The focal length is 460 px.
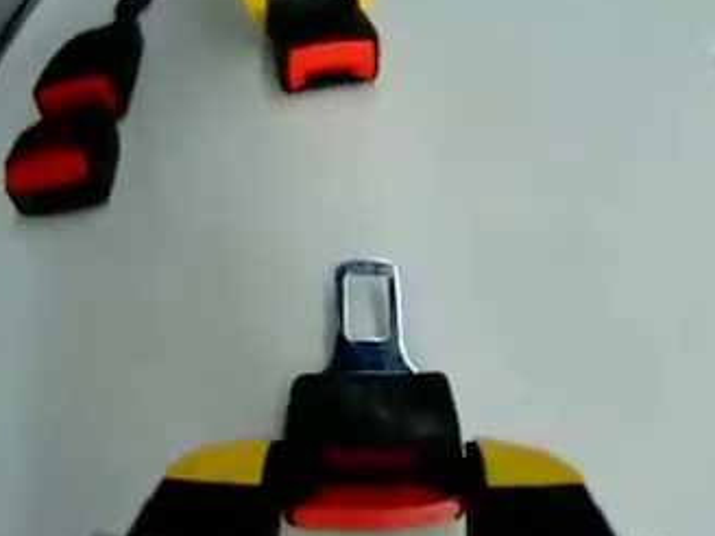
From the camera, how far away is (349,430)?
0.397ft

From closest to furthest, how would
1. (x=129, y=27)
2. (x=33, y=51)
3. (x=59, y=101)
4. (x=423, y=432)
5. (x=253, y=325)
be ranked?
(x=423, y=432), (x=253, y=325), (x=59, y=101), (x=129, y=27), (x=33, y=51)

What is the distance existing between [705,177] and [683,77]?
113 millimetres

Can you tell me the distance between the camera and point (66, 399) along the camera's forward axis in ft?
0.454

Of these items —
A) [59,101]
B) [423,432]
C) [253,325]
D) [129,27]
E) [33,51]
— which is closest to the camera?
[423,432]

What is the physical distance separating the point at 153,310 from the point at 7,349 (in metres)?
0.069

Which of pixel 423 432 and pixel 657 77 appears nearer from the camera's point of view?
pixel 423 432

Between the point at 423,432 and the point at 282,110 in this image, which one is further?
the point at 282,110

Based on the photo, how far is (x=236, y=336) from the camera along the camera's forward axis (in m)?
0.156

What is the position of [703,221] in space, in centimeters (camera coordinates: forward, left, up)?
(19.3, -18.3, 2.2)

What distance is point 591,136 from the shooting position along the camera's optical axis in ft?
0.709

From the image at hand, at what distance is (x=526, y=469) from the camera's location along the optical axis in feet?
0.295

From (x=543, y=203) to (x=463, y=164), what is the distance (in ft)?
0.133

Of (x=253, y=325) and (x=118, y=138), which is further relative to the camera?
(x=118, y=138)

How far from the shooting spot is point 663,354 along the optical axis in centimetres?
15.8

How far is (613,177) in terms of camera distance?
7.98 inches

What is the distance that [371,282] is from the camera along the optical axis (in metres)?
0.168

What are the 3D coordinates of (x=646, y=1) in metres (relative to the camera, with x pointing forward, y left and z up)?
(0.329, -0.284, 0.256)

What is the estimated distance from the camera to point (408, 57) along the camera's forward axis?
23.8 cm

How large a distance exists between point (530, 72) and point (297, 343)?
0.668 ft

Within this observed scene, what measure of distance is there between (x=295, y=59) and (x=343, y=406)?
0.156 meters

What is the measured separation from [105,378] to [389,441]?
102mm

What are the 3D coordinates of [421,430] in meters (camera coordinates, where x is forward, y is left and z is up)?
(0.121, -0.018, -0.045)
